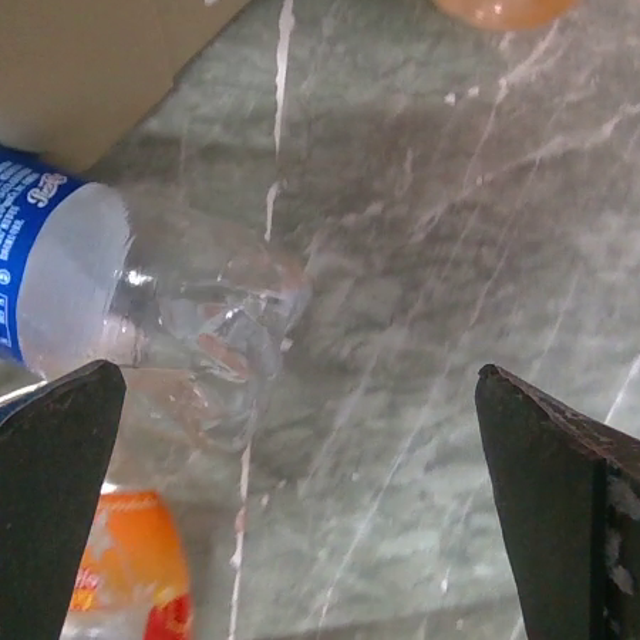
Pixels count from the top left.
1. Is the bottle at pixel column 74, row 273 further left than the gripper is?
yes
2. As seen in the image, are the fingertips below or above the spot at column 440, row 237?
below
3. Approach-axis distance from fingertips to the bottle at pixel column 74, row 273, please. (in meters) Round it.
approx. 0.03 meters
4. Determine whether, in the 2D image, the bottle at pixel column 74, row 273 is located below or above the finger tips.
above
